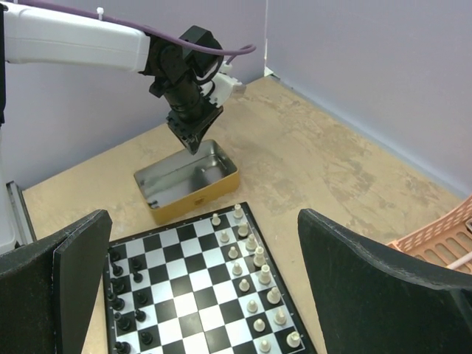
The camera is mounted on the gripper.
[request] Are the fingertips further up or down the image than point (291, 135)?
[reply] In the image, the fingertips appear further down.
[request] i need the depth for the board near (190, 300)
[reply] 0.499 m from the camera.
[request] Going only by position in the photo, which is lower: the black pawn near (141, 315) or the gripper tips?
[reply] In the photo, the black pawn near (141, 315) appears lower than the gripper tips.
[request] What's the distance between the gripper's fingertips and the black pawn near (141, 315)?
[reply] The gap is 0.394 m.
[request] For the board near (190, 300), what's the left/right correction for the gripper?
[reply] Should be 0.023 m to the left.
